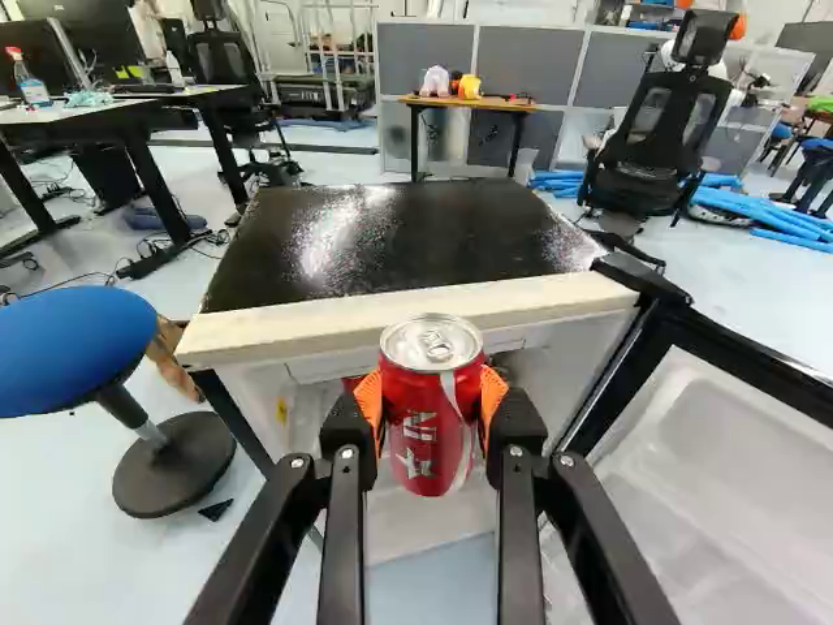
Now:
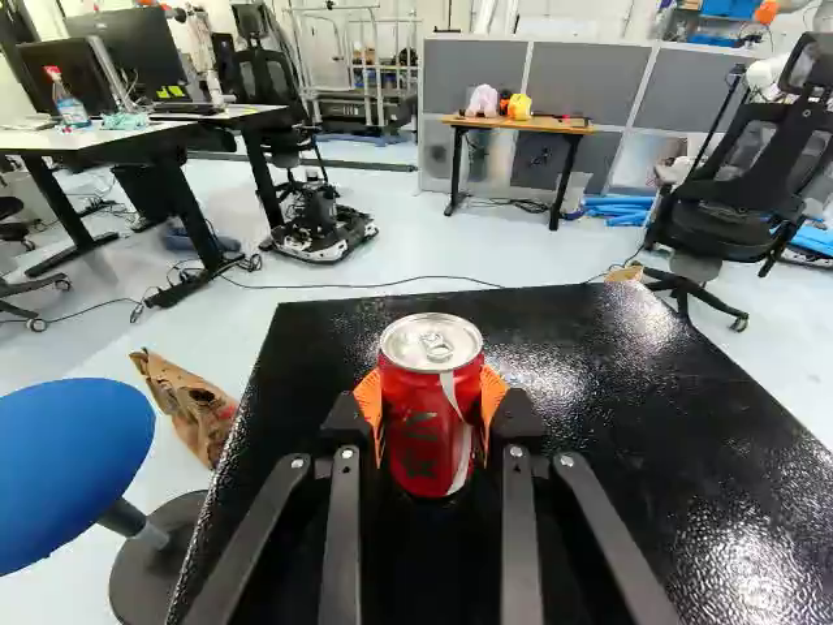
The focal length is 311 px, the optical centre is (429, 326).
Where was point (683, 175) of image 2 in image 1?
[604, 141]
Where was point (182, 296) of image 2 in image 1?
[152, 268]
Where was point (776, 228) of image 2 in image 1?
[682, 183]
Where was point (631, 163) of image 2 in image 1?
[574, 140]
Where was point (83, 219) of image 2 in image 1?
[45, 203]
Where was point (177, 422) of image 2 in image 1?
[163, 364]
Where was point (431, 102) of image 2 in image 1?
[388, 85]
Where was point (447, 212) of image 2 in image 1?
hidden
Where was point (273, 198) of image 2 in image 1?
[238, 177]
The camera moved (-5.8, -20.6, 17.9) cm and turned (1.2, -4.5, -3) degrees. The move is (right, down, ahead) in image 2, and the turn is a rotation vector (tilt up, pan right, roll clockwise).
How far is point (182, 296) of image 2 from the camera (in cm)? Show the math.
In image 1: (152, 268)
Lens distortion: small
Corrected for the turn = (152, 268) rotated by (-1.2, 4.5, 3) degrees = (197, 265)
Shift in y = 265 - 296 = -31 px
Pixels from centre = 265 - 326 = -61 px
Depth = (focal length * move down - pixels from centre * move ahead) / shift = (311 * (-20.6) - (-61) * 17.9) / (-31) = (-6406.6 - (-1091.9)) / (-31) = -5314.7 / (-31) = 171.4 cm
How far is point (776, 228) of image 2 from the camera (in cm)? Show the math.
In image 1: (682, 183)
Lens distortion: too large to triangulate
Depth by eye ≈ 136.6 cm
